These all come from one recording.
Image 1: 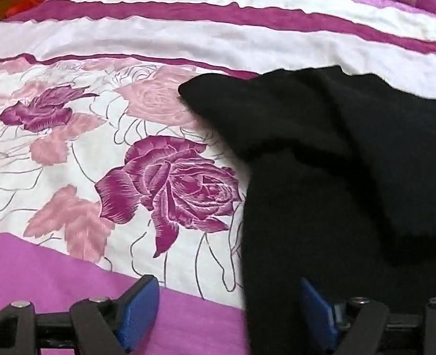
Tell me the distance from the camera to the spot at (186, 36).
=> 454 mm
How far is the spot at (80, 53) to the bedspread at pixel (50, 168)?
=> 244 mm
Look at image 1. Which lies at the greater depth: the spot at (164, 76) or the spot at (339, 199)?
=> The spot at (164, 76)
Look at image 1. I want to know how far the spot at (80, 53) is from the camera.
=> 417 mm
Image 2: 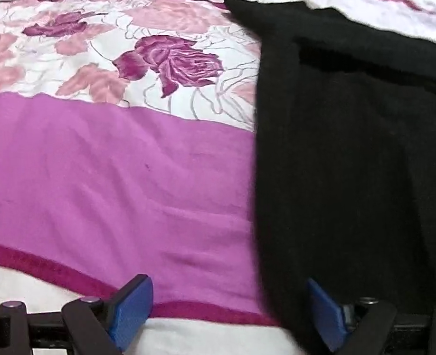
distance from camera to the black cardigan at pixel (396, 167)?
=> 219 mm
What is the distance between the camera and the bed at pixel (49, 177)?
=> 198 mm
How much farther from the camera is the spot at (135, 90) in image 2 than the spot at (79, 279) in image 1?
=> 81 mm
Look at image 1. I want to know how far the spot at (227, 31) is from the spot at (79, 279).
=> 401 mm
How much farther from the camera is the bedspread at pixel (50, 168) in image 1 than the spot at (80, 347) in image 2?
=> 166 mm
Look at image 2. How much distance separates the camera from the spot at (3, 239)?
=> 170 mm
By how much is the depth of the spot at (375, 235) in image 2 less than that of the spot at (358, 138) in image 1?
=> 55 mm
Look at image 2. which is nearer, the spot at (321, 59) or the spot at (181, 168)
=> The spot at (181, 168)
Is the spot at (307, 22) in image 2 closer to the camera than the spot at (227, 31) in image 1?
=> Yes
